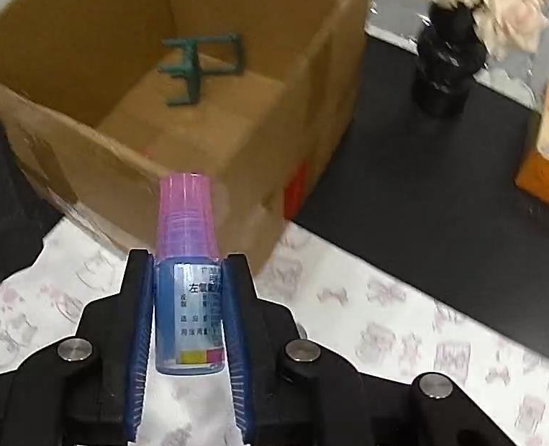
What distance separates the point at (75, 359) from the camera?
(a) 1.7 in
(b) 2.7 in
b
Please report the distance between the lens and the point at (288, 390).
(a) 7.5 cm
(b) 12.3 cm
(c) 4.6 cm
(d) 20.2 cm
a
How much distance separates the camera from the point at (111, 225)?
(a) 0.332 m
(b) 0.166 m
a
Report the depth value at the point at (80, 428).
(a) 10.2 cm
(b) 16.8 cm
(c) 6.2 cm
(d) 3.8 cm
c
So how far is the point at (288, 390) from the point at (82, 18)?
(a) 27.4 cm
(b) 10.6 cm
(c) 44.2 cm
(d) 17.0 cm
c
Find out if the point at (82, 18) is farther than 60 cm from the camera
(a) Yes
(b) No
b
